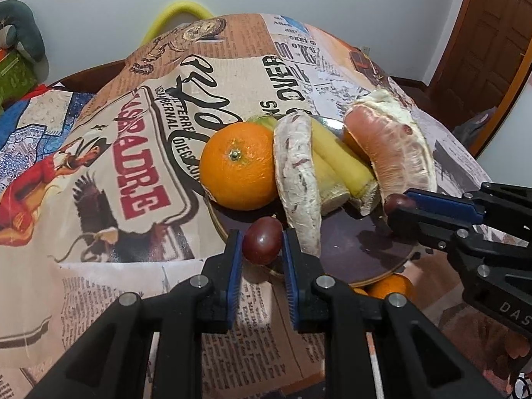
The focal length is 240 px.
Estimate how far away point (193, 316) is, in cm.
6.2
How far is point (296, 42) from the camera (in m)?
0.444
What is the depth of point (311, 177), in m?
0.128
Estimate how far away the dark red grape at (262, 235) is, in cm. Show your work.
True span: about 2.5 cm
Endpoints: (259, 264), (265, 216)
Apparent span = sqrt((265 - 259)^2 + (264 - 216)^2) = 48 px
Depth = focal length * true span / apparent span = 240 * 2.5 / 48 = 12.5 cm
